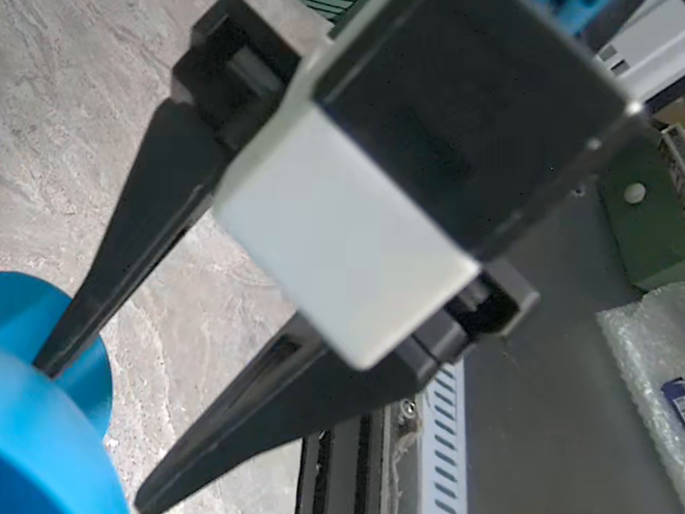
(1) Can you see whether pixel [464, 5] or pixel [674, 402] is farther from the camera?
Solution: pixel [674, 402]
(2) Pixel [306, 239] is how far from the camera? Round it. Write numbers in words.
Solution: eleven centimetres
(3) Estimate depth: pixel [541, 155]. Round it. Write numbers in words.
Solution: ten centimetres
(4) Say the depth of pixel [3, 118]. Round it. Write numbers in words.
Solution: forty-one centimetres
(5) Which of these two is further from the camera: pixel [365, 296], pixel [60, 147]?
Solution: pixel [60, 147]
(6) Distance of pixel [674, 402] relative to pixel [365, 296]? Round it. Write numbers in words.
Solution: sixty-five centimetres
